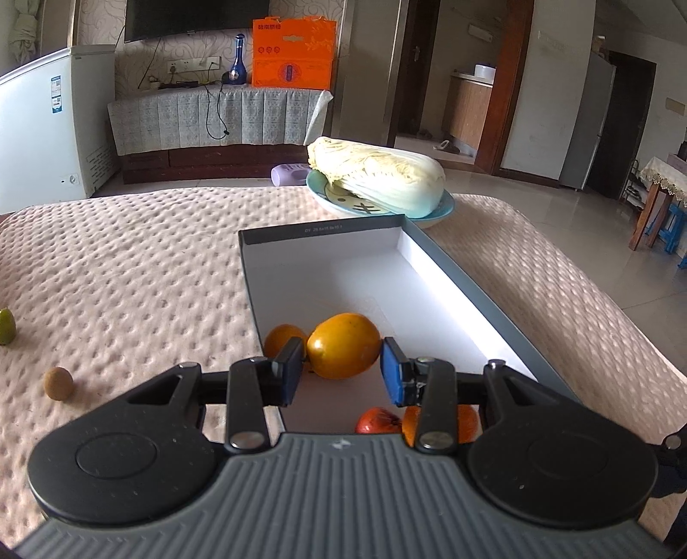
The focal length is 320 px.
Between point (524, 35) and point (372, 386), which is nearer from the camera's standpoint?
point (372, 386)

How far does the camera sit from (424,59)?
278.3cm

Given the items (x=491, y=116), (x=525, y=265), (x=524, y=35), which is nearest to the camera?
(x=525, y=265)

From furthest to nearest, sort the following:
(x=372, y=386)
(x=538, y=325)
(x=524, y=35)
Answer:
(x=524, y=35), (x=538, y=325), (x=372, y=386)

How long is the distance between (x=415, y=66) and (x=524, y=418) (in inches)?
141.25

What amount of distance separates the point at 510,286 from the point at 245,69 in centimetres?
188.2

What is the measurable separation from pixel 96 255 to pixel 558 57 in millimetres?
3087

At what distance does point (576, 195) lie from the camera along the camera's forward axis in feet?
8.723

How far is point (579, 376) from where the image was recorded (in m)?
0.223

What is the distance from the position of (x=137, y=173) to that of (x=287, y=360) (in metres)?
1.891

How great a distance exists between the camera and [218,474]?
0.162 ft

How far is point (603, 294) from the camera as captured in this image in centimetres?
33.0

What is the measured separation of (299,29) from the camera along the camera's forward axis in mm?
1207

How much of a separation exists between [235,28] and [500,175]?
2304 mm

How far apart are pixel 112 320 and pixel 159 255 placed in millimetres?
99

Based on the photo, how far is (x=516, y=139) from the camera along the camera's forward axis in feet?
7.298

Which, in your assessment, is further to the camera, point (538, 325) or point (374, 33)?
point (374, 33)

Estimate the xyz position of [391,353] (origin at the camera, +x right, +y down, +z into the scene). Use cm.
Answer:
(2.0, 3.4, 12.6)

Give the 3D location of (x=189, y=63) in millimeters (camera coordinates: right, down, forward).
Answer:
(-954, -1279, 1526)

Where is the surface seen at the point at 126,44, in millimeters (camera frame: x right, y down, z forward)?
(-1374, -1424, 1292)

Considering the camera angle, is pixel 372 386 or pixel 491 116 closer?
pixel 372 386

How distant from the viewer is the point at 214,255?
0.313 m

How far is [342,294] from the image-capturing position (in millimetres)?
282
